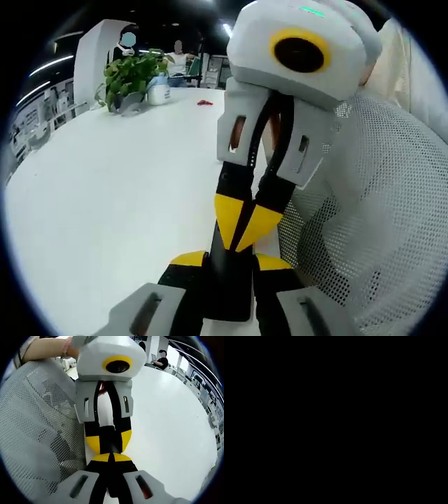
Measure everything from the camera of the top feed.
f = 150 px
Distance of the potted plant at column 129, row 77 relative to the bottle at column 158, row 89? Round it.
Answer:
15 cm
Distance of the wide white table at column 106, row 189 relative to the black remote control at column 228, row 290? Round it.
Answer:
21 cm
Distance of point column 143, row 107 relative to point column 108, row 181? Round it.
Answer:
49 cm
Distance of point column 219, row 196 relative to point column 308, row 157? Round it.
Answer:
7 cm
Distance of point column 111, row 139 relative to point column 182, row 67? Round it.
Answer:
186 cm
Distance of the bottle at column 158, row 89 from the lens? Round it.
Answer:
49 cm
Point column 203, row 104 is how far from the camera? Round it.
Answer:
59 cm
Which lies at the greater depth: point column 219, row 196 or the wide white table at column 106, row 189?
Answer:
the wide white table at column 106, row 189
